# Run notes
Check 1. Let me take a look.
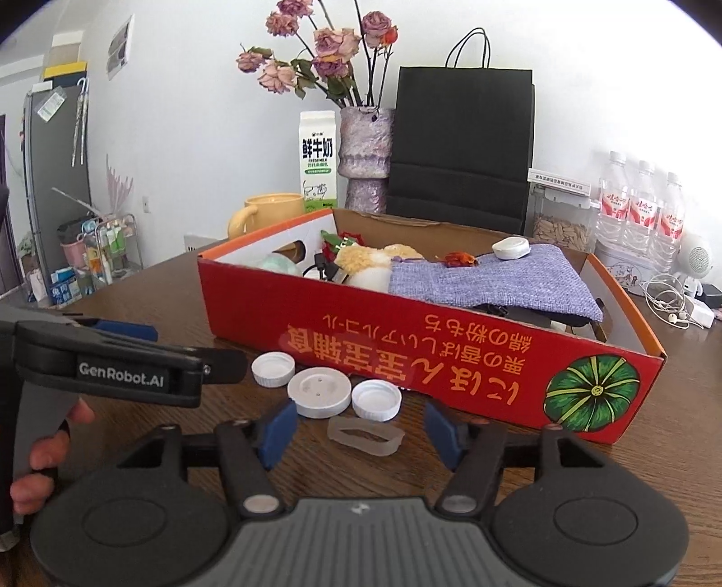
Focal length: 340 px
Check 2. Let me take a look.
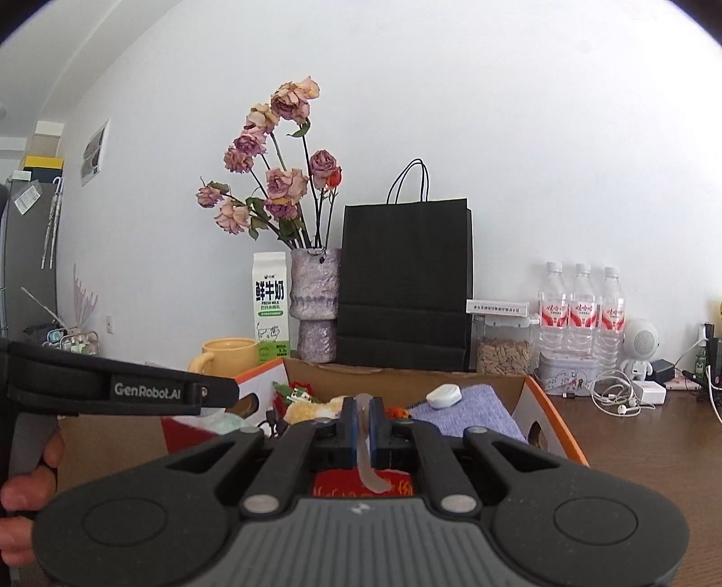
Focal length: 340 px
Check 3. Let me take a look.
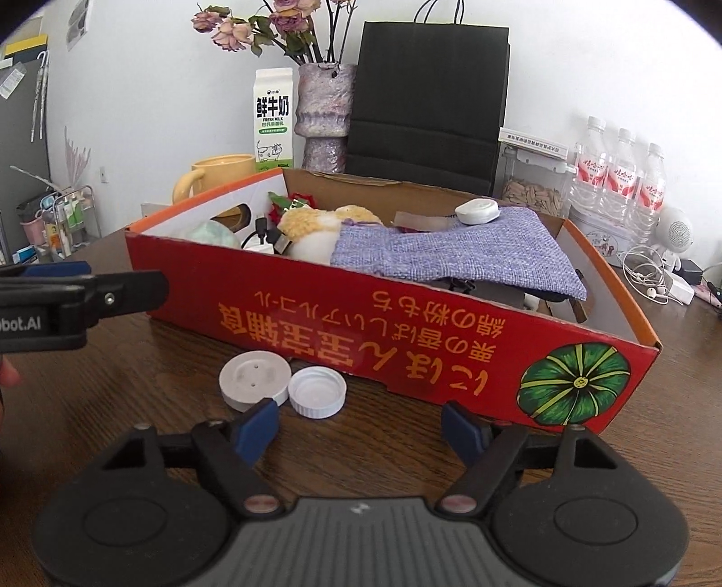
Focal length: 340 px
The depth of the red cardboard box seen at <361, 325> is 6.3 inches.
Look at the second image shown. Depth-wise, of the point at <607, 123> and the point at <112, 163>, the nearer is the point at <607, 123>.
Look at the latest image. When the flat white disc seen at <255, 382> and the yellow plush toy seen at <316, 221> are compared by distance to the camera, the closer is the flat white disc.
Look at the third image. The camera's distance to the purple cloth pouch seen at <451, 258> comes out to 6.2 inches.
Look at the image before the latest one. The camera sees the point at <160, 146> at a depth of 40.8 inches.
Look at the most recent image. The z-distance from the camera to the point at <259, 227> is 9.7 inches.
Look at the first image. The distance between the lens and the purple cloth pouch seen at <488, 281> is 7.7 inches.
